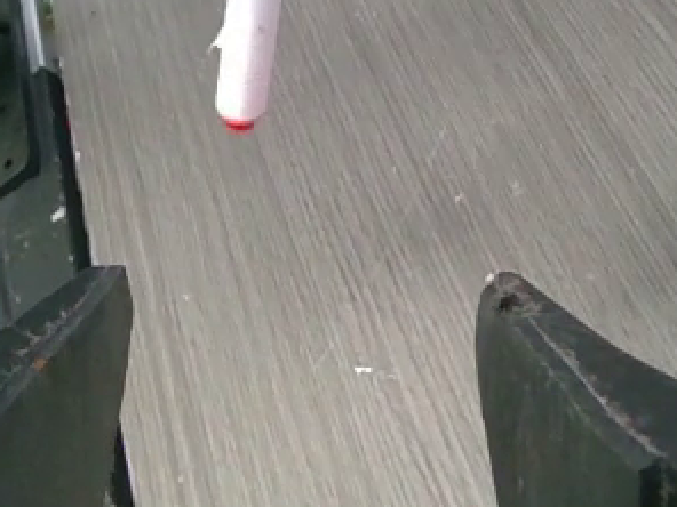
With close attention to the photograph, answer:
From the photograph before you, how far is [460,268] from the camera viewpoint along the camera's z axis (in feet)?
1.167

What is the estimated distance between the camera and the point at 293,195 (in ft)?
1.345

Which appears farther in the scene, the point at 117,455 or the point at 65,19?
the point at 65,19

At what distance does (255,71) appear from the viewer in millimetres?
177

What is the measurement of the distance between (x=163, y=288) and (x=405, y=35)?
0.497 ft

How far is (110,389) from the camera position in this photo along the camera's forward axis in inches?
5.48

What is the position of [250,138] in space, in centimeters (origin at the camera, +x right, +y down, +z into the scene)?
(-3.9, -5.2, 43.6)

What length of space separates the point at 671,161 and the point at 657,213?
1.9 cm

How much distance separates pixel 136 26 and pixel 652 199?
0.297 metres

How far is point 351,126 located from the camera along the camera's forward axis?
0.405 m

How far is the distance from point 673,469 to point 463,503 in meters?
0.261

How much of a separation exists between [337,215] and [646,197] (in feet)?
0.400

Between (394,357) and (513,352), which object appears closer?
(513,352)

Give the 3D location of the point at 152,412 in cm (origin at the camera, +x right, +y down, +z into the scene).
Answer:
(-7.8, 6.5, 41.6)

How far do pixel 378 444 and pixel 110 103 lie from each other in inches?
9.55

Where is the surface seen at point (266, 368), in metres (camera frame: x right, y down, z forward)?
(-0.028, 0.044, 0.389)

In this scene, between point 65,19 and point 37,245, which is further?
point 65,19

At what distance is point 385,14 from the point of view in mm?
415

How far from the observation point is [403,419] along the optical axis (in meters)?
0.349

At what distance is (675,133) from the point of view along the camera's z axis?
1.073ft

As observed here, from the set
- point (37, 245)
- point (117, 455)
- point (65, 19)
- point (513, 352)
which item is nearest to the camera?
point (513, 352)

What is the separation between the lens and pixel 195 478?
1.282ft

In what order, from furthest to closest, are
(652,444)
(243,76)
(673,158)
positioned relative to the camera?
1. (673,158)
2. (243,76)
3. (652,444)
